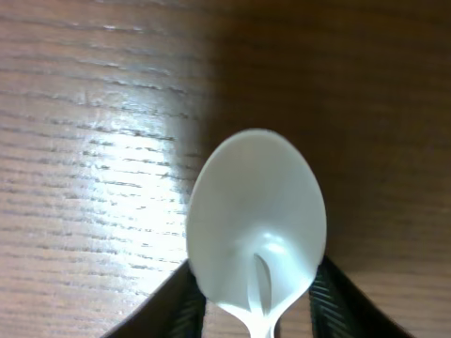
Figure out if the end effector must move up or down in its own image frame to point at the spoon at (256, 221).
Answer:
up
